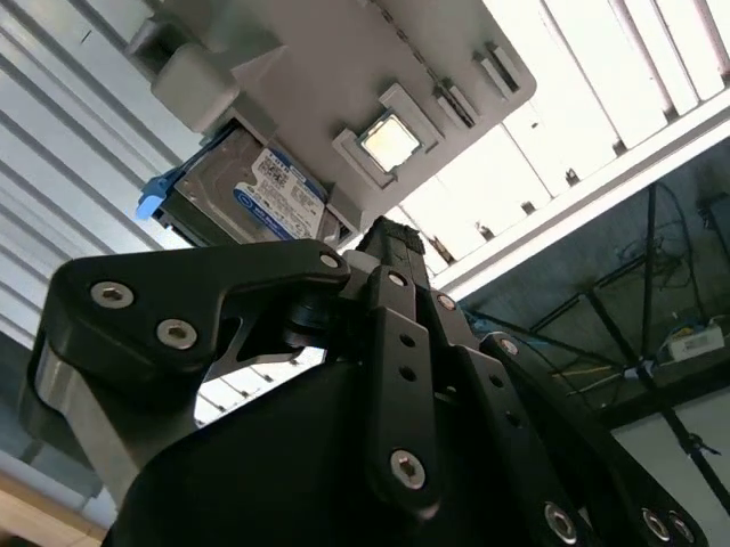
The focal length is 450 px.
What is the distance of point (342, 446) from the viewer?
0.074 meters

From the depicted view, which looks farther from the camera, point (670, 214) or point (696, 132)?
point (670, 214)

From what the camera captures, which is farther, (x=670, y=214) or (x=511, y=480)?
(x=670, y=214)

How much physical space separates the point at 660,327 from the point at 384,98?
1.496 m

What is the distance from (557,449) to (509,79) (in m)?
0.274

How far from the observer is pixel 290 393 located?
80mm

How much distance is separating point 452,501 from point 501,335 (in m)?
0.062

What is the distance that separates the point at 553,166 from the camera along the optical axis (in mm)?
359

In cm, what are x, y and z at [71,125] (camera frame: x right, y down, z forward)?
(-23.3, -11.5, 35.7)

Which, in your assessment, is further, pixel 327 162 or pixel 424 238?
pixel 424 238

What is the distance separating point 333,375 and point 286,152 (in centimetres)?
28.6

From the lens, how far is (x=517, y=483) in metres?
0.072

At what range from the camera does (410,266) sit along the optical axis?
0.147 m

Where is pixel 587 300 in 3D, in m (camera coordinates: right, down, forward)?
(0.688, 0.092, 1.377)

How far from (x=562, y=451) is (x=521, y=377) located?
19 millimetres

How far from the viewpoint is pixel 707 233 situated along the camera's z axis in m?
1.276

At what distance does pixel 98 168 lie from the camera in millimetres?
374

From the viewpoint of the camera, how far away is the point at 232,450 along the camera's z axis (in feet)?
0.211

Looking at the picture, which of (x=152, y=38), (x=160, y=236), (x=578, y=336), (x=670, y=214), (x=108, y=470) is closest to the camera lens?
(x=108, y=470)

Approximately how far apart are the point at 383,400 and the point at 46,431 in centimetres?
6.4

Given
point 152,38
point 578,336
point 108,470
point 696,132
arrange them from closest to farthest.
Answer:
point 108,470 → point 152,38 → point 696,132 → point 578,336

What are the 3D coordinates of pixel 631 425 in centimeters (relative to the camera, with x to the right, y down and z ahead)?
(96.4, 56.0, 160.9)

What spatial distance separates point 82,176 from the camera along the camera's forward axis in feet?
1.240
